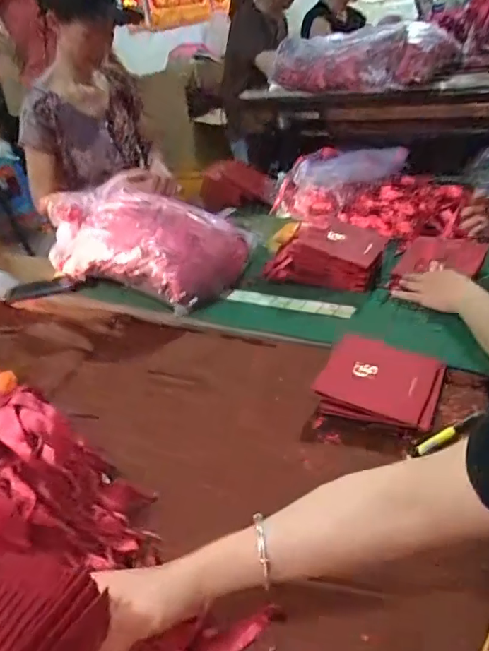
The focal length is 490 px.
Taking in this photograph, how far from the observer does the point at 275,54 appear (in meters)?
1.705

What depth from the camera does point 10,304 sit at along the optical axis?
1.055m

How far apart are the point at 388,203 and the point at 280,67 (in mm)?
762

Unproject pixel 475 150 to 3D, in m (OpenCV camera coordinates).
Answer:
(0.615, -0.468, 1.313)

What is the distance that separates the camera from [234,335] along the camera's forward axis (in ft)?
2.819

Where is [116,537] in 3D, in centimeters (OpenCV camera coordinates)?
(-12.8, 21.3, 49.4)

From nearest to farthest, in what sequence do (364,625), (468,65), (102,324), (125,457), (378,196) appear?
(364,625)
(125,457)
(102,324)
(378,196)
(468,65)

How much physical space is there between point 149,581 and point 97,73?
4.682 feet

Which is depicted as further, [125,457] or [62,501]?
[125,457]

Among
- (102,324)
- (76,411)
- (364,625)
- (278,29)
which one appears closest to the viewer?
(364,625)

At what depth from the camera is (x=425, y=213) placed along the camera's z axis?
114.2 centimetres

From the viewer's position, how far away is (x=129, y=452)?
2.103 ft

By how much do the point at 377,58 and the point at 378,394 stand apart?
1149 millimetres

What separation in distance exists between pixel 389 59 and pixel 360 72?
0.126 meters

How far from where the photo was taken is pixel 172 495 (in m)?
0.606

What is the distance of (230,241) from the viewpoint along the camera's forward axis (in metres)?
0.994

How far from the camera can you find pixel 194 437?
26.27 inches

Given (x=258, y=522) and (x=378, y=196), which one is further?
(x=378, y=196)

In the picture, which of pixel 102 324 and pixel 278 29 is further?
pixel 278 29

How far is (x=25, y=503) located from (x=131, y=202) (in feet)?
2.338

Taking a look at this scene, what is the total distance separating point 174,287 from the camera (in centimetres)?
90.0

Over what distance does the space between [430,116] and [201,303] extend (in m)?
0.963

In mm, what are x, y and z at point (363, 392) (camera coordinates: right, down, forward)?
(160, 90, 661)
